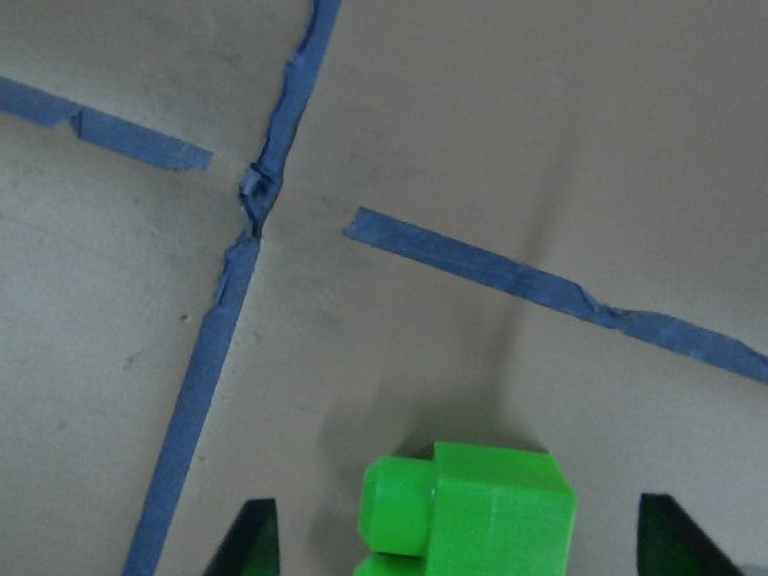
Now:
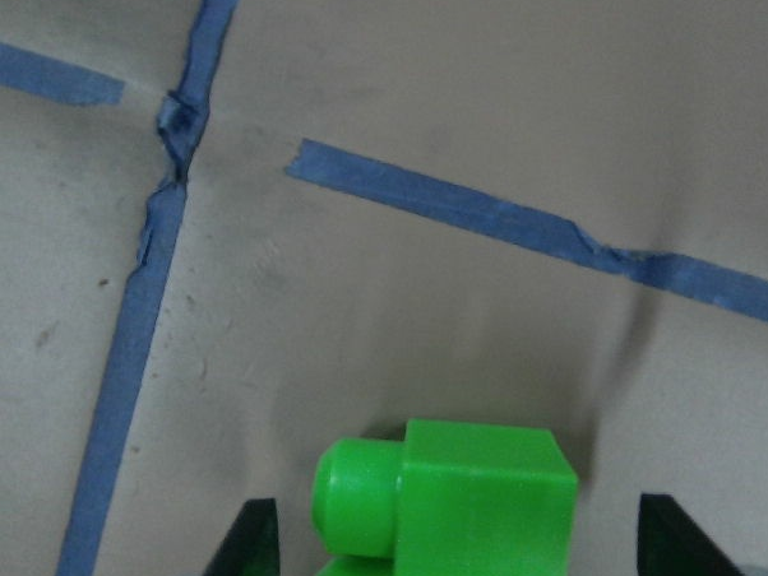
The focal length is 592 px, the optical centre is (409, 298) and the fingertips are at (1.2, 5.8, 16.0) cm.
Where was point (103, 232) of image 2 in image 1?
[187, 276]
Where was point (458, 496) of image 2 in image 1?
[482, 508]
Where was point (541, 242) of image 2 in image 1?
[552, 300]
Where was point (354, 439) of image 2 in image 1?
[393, 456]
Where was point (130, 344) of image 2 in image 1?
[203, 370]
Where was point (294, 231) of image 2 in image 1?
[347, 282]
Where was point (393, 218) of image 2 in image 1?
[430, 275]
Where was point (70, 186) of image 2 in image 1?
[160, 237]
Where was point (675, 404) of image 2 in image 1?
[656, 437]
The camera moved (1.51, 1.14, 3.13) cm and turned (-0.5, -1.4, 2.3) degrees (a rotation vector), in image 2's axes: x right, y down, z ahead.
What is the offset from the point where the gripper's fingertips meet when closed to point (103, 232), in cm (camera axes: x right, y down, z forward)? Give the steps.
Same point in image 1: (187, 276)
Lens distortion: small
Without the rotation = (187, 276) rotated by (0.5, 1.4, -2.3) degrees = (202, 280)
Parallax in x = 202 - 103 = 99 px
Pixels from centre = 202 - 409 = -207 px
Depth = (focal length * move right - pixels from centre * move ahead) / parallax = (592 * 1.51 - (-207) * 3.13) / 99 = (893.92 - (-647.91)) / 99 = 1541.83 / 99 = 15.6 cm
Right of the camera = (x - centre x) * depth / focal length = (103 - 409) * 15.6 / 592 = -8.1 cm
Down from the camera = (y - centre y) * depth / focal length = (232 - 298) * 15.6 / 592 = -1.7 cm
From the fingertips = (right, down, depth) - fingertips = (-8.1, -1.7, 15.6) - (1.2, 5.8, 16.0) = (-9.3, -7.5, -0.4) cm
Would closing now pinch that exact spot? no
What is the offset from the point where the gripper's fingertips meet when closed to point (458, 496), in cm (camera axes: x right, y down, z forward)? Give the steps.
Same point in image 1: (482, 508)
Lens distortion: small
Without the rotation = (482, 508) rotated by (0.5, 1.4, -2.3) degrees = (505, 500)
Parallax in x = 505 - 458 = 47 px
Pixels from centre = 505 - 409 = 96 px
Depth = (focal length * move right - pixels from centre * move ahead) / parallax = (592 * 1.51 - 96 * 3.13) / 47 = (893.92 - 300.48) / 47 = 593.44 / 47 = 12.6 cm
Right of the camera = (x - centre x) * depth / focal length = (458 - 409) * 12.6 / 592 = 1.0 cm
Down from the camera = (y - centre y) * depth / focal length = (496 - 298) * 12.6 / 592 = 4.2 cm
From the fingertips = (right, down, depth) - fingertips = (1.0, 4.2, 12.6) - (1.2, 5.8, 16.0) = (-0.2, -1.6, -3.4) cm
Would closing now pinch that exact spot? no
